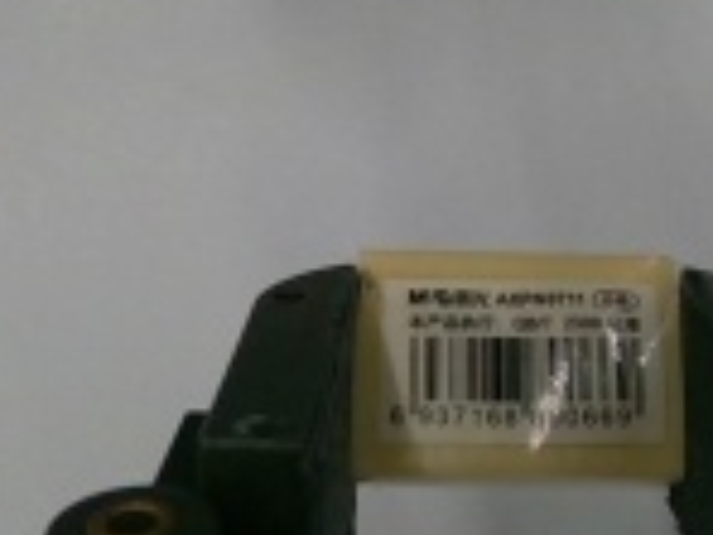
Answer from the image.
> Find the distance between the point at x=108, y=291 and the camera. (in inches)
about 7 in
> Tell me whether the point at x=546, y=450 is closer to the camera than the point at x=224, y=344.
yes
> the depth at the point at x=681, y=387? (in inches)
about 3 in
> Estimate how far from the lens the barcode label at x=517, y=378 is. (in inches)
about 3 in
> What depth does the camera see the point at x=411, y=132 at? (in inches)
about 7 in
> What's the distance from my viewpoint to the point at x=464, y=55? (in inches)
about 7 in
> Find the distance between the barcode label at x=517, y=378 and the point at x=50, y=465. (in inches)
about 4 in
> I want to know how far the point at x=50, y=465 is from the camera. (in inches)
about 6 in
